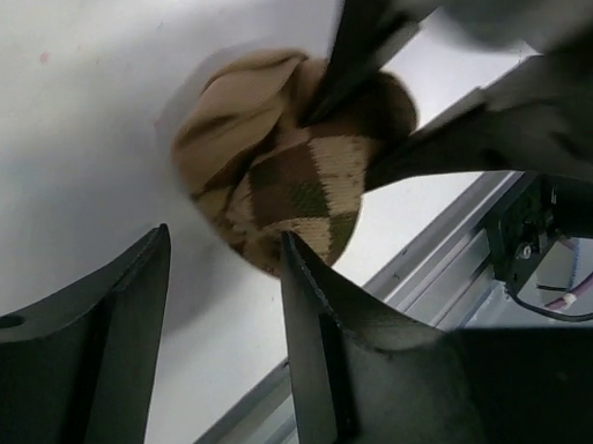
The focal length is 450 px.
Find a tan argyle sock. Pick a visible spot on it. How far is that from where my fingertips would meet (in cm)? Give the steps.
Where the fingertips would meet: at (224, 239), depth ≈ 14.9 cm
Tan argyle sock: at (262, 176), depth ≈ 16.0 cm
Ahead = object depth - fingertip depth = 16.0 - 14.9 = 1.1 cm
Right of the fingertips ≈ 1.3 cm
Down from the fingertips ≈ -2.1 cm
Straight-line distance = sqrt(ahead^2 + right^2 + down^2) = sqrt(1.1^2 + 1.3^2 + (-2.1)^2) = 2.7 cm
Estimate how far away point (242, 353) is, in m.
0.197
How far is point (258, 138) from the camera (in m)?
0.166
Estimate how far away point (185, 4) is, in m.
0.175
